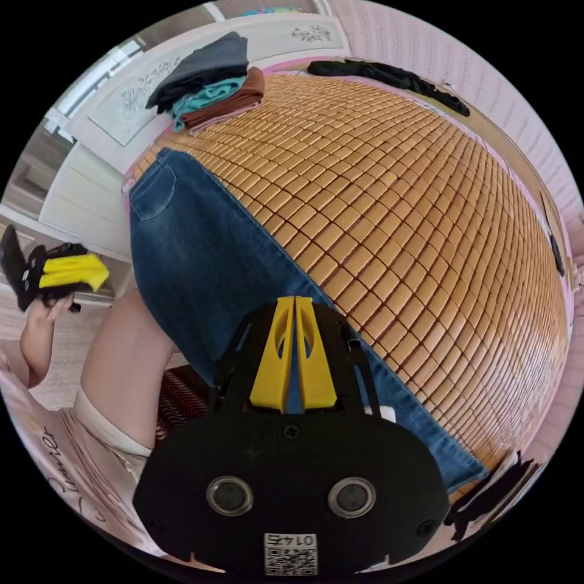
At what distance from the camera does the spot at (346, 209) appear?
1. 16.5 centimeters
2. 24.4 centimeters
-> 2.
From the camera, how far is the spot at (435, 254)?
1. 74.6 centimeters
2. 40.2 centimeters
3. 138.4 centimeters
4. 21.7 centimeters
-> 4.
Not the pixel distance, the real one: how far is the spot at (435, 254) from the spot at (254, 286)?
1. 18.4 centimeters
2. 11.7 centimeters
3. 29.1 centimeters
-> 3.
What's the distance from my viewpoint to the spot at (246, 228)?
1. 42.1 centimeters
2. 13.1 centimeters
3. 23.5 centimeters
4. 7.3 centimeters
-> 3.
